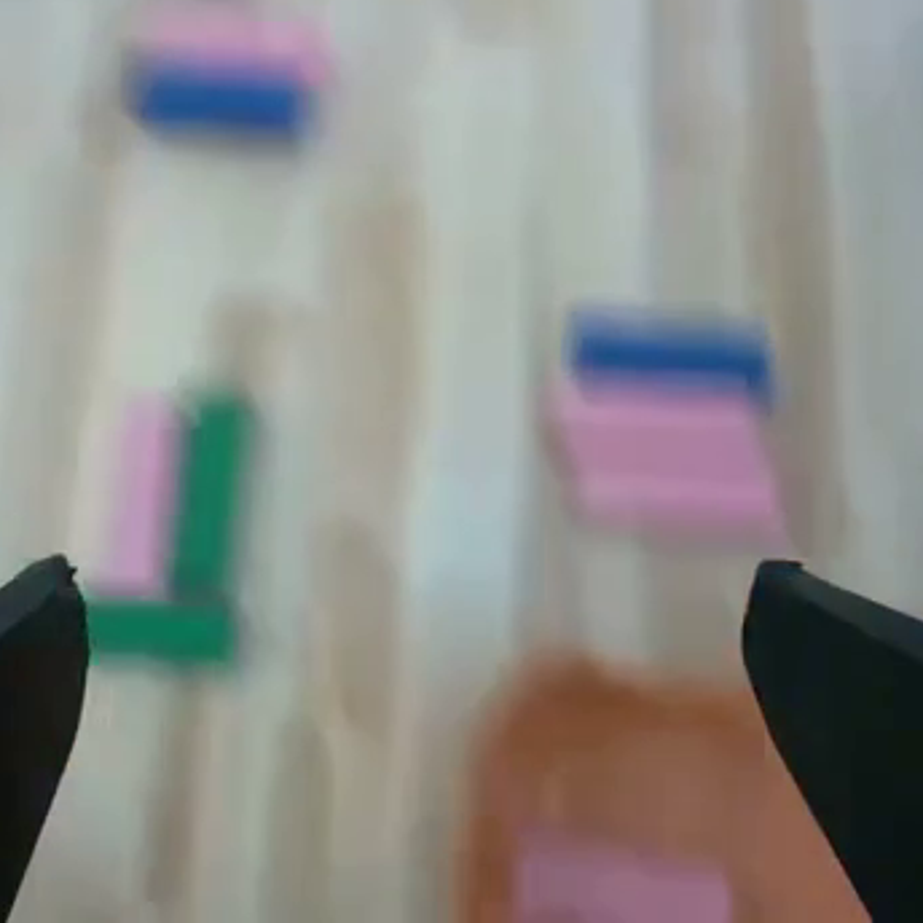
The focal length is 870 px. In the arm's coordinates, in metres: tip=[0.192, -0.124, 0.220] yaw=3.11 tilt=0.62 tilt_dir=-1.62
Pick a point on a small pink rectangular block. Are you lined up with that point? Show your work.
Small pink rectangular block: at (588, 884)
Spot straight below the gripper: (368, 659)
Offset right in the picture ≈ 0.078 m
Offset up in the picture ≈ -0.079 m
Picture right, in the arm's axes = (cos(yaw), sin(yaw)) = (cos(3.11), sin(3.11)) = (-1.000, 0.032)
Picture up, in the arm's axes = (-sin(yaw), cos(yaw)) = (-0.032, -1.000)
Move = offset right × picture right + offset up × picture up = 0.078 × (-1.000, 0.032) + (-0.079) × (-0.032, -1.000) = (-0.075, 0.081) m
Target = tip + move = (0.192, -0.124) + (-0.075, 0.081) = (0.117, -0.043) m
Distance to move = √((-0.075)² + 0.081²) = 0.110 m
Lined up (within 0.02 m)? 0.110 ≥ 0.02, so no
